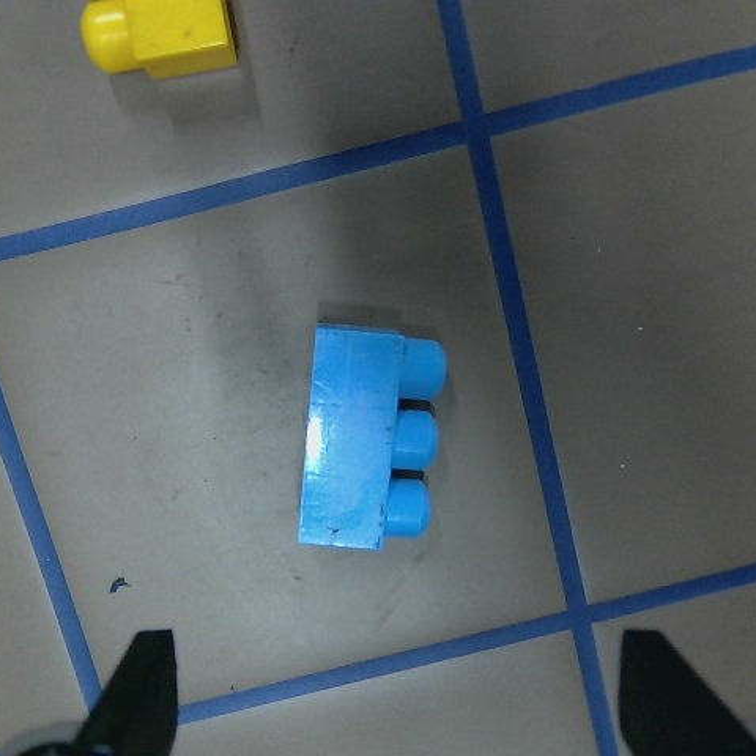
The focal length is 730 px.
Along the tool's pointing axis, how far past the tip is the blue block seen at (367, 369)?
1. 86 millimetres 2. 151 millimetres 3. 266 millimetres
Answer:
2
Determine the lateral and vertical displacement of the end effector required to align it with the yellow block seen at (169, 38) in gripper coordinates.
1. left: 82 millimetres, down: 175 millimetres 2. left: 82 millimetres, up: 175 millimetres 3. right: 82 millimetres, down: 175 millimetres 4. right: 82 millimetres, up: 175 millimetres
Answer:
2
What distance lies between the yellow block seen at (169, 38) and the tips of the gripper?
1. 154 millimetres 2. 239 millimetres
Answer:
2
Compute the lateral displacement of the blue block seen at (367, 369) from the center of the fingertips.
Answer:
left: 4 millimetres
